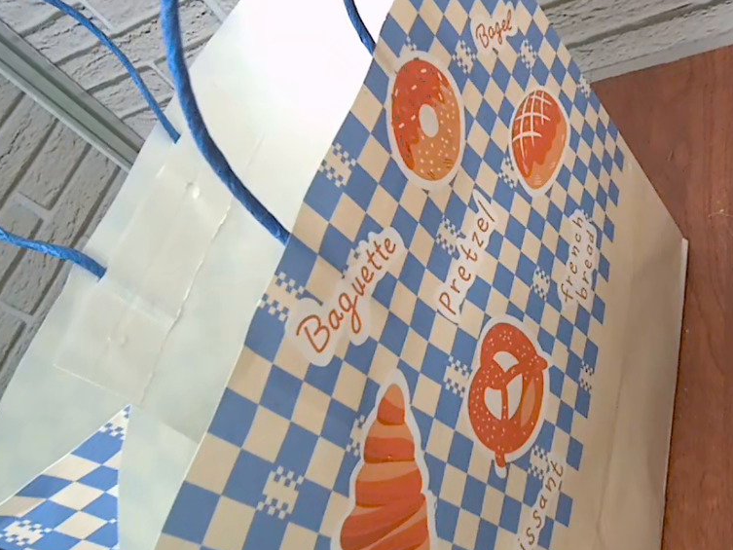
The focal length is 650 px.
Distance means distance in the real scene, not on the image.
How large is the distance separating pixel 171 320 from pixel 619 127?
38.1 cm

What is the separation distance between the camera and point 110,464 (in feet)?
0.77

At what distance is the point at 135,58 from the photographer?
0.86 meters

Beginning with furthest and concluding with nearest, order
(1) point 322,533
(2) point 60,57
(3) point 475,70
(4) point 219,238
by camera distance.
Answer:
(2) point 60,57 → (4) point 219,238 → (3) point 475,70 → (1) point 322,533

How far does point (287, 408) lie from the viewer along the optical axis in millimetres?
201

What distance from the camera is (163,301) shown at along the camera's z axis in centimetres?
33.5

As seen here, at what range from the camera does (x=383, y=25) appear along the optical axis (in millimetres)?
240

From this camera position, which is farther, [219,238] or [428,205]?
[219,238]

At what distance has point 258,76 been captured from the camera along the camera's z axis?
374mm

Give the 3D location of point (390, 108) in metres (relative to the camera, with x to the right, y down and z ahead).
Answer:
(0.011, -0.056, 0.239)

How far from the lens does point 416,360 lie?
9.32 inches

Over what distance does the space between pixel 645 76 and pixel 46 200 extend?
746mm

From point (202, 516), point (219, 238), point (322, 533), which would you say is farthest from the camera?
point (219, 238)

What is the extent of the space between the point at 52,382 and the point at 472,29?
21.5 cm

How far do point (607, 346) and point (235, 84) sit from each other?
0.23 meters

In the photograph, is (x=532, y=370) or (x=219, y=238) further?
(x=219, y=238)

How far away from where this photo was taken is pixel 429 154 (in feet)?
0.83

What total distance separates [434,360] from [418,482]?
0.131 ft

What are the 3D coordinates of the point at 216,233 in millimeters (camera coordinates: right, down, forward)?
(-70, -20, 356)

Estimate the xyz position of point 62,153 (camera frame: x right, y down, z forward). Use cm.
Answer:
(-37.1, -14.9, 95.3)

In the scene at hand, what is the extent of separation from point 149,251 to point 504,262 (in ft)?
0.54

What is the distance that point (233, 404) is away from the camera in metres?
0.19

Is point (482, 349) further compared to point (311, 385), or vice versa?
point (482, 349)
